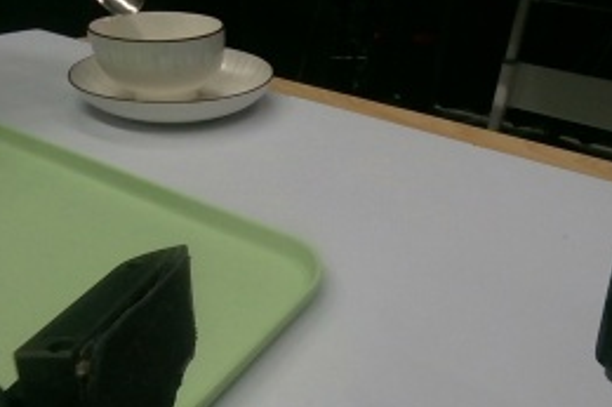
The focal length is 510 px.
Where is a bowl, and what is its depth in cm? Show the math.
Pixel: (156, 48)
Edge pixels: (95, 56), (222, 56)
Span in the image = 222 - 95 = 127 px
Actual span ≈ 10.1 cm
Distance from the camera = focal length * actual span / span in the image = 510 * 10.1 / 127 = 40.6 cm
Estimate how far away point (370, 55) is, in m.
2.020
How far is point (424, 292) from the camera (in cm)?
27.9
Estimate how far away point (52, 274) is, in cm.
26.5
